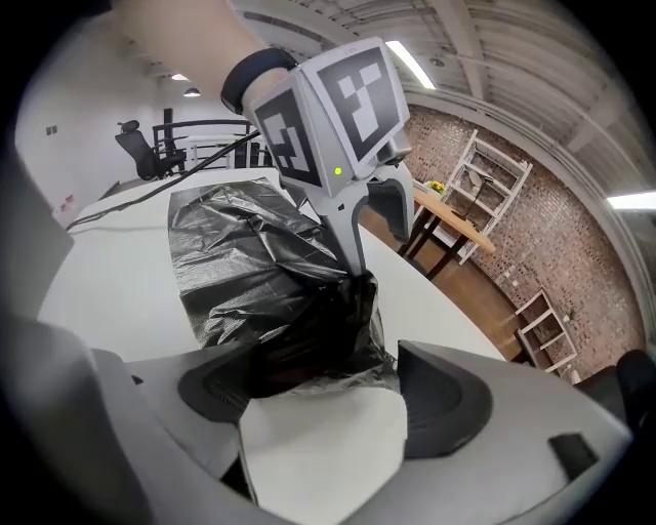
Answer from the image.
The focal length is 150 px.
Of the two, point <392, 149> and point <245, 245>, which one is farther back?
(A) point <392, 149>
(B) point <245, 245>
(B) point <245, 245>
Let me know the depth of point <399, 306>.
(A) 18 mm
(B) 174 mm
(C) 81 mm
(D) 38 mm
(B) 174 mm
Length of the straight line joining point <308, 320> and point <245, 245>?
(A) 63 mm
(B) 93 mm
(B) 93 mm
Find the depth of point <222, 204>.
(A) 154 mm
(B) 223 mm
(B) 223 mm
